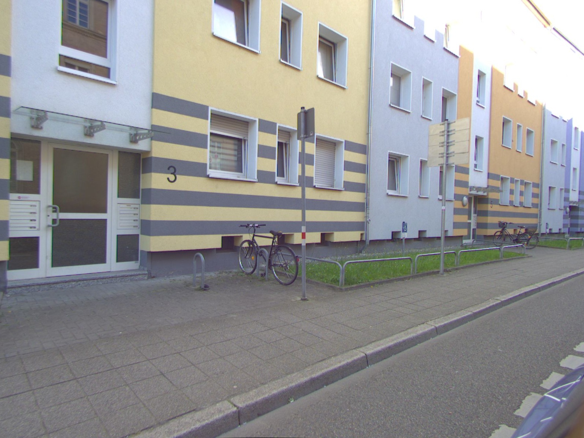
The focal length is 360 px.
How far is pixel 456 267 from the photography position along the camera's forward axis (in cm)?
949

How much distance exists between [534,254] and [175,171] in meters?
13.0

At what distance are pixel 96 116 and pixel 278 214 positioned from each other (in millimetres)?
4363

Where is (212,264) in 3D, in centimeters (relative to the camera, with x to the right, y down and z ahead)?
(-167, 92, 751)

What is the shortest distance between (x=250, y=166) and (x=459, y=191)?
1036 cm

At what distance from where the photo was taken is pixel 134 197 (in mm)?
6542

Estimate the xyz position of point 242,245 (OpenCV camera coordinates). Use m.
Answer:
(-1.04, 0.54, 7.46)

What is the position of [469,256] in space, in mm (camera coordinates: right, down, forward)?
(5198, 1058, 11146)

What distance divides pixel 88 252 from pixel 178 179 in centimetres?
200

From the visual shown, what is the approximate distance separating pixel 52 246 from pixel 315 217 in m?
6.00

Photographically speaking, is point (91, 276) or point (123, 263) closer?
point (91, 276)

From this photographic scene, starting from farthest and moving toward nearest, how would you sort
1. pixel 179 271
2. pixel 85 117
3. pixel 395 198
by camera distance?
1. pixel 395 198
2. pixel 179 271
3. pixel 85 117

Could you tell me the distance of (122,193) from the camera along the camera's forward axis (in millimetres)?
6372

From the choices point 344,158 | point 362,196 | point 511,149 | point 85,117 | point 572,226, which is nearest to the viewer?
point 85,117

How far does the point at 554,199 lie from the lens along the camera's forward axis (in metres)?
24.0

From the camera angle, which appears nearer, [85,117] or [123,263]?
[85,117]

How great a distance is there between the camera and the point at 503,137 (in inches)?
706

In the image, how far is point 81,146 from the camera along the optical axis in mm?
5872

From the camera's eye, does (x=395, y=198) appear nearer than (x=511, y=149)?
Yes

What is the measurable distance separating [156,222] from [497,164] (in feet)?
54.5

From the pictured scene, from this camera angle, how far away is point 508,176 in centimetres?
1909

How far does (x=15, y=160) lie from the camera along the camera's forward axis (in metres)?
5.21

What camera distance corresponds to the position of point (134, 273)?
625 centimetres
